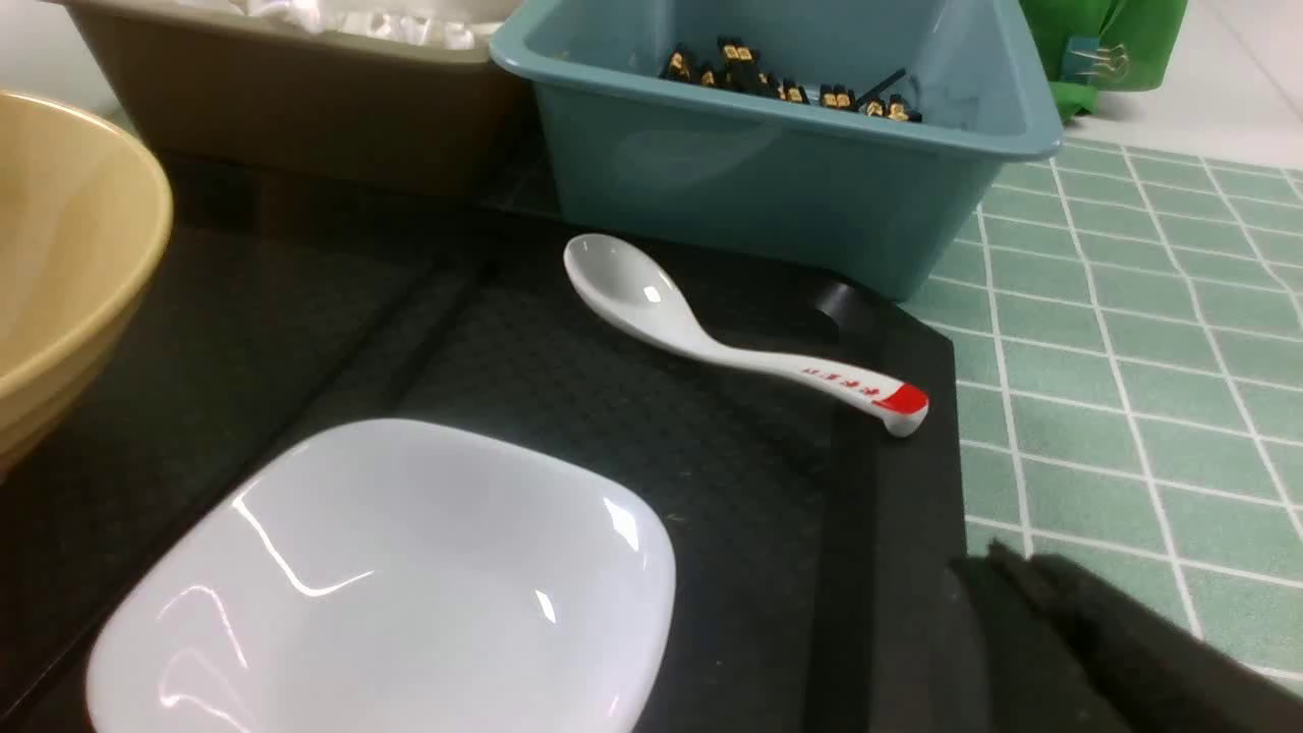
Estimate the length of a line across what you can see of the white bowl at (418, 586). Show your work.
True size ≈ 13.3 cm
Edges: (146, 576), (673, 576)
Size in the image = 673 − 146 = 527 px
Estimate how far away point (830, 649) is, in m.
0.260
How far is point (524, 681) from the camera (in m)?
0.242
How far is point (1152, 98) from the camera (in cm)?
62.9
